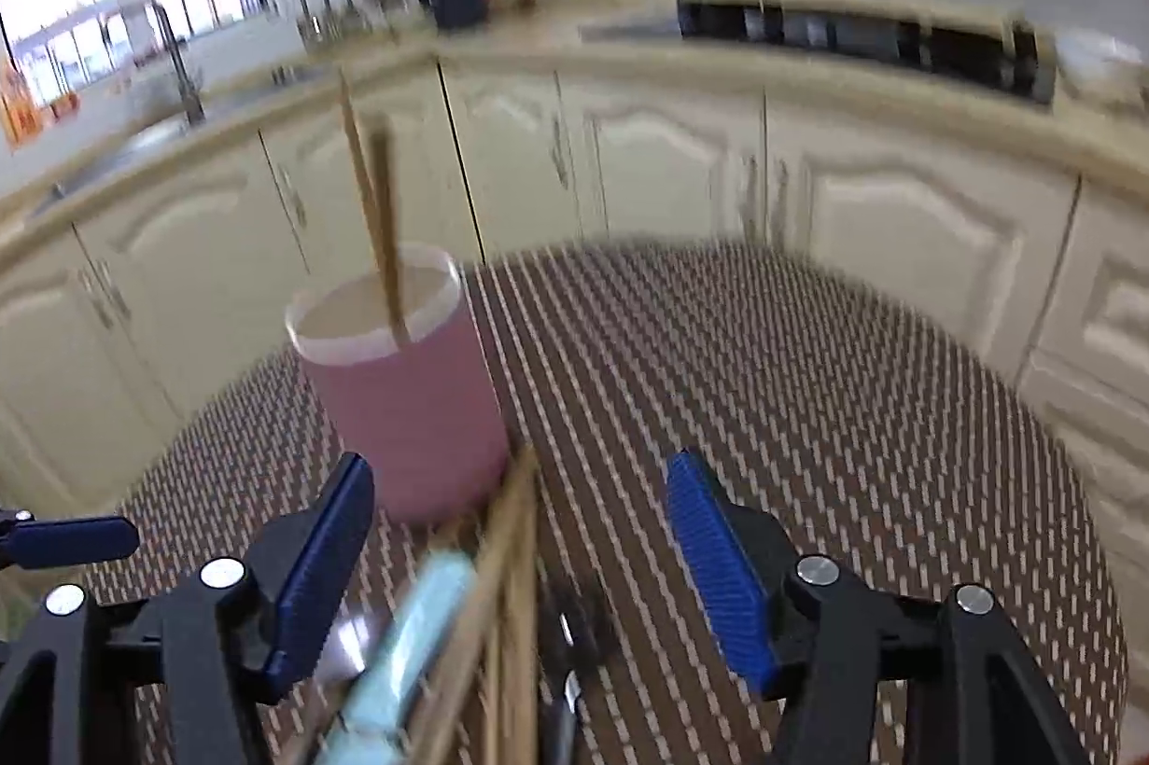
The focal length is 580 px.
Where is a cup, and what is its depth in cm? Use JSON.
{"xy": [421, 408], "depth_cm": 23.6}
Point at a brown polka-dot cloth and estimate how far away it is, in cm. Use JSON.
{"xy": [835, 412], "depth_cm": 26.9}
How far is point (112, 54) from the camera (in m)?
1.187
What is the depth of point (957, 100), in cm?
42.8
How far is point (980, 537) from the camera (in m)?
0.183
